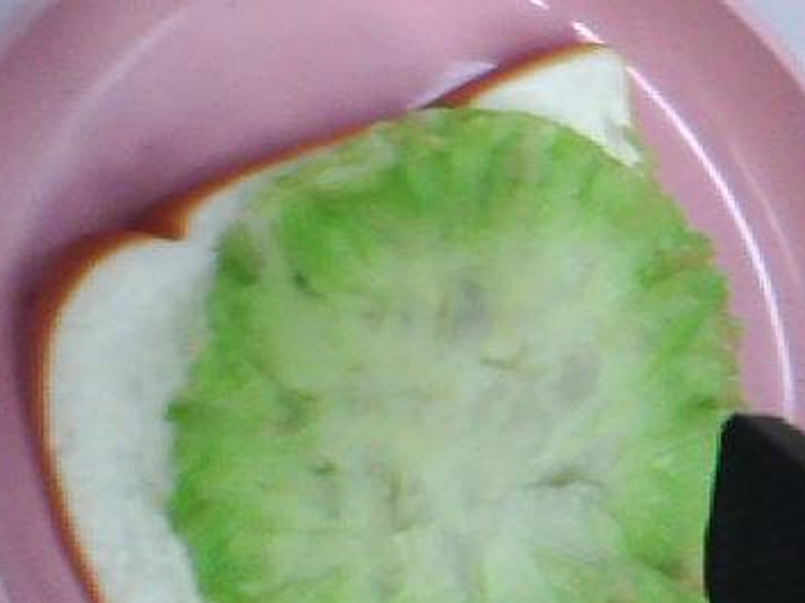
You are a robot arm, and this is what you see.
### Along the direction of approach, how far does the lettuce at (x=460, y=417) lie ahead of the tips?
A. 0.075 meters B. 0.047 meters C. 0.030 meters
A

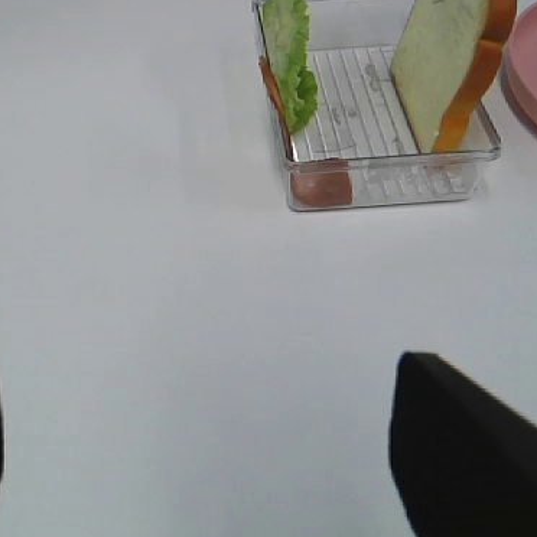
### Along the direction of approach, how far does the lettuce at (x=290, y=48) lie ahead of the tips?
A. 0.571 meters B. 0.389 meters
B

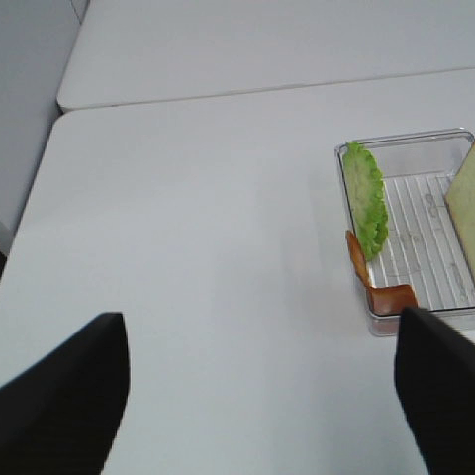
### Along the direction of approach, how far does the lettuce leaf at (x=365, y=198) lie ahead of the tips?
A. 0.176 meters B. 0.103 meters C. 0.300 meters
C

